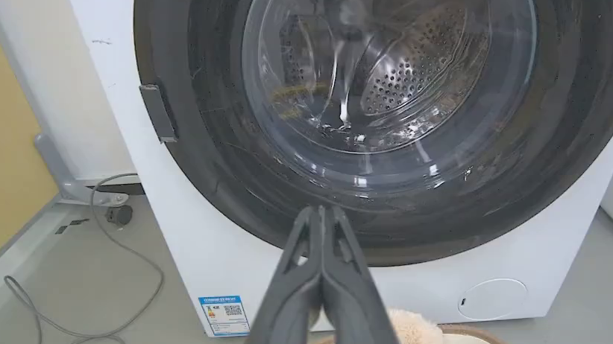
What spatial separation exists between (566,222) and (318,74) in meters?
0.397

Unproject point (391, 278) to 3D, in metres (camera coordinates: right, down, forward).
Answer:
(0.129, 0.167, 0.545)

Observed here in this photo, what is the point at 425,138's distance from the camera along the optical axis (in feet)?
1.524

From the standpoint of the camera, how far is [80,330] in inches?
28.80

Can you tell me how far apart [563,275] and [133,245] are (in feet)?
3.097

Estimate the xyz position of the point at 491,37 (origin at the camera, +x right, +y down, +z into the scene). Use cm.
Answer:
(20.3, -14.9, 39.6)

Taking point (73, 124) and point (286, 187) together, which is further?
point (73, 124)

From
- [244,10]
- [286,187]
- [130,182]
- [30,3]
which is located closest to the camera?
[244,10]

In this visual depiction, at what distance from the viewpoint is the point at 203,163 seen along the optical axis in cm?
41.3

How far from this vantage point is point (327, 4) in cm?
38.5

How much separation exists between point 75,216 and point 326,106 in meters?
0.969

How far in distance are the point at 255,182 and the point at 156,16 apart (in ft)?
0.636

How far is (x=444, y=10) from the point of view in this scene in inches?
15.20

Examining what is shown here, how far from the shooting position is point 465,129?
44.5cm

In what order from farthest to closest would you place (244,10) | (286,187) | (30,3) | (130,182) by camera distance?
(130,182) → (30,3) → (286,187) → (244,10)

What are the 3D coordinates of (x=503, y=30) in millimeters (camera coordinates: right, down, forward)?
(210, -152, 381)

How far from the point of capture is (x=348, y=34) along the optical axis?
404 millimetres

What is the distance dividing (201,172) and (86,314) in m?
0.578

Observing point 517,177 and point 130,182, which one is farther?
point 130,182

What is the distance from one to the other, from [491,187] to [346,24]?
249 mm

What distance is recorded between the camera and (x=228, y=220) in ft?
1.617

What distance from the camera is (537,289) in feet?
1.818
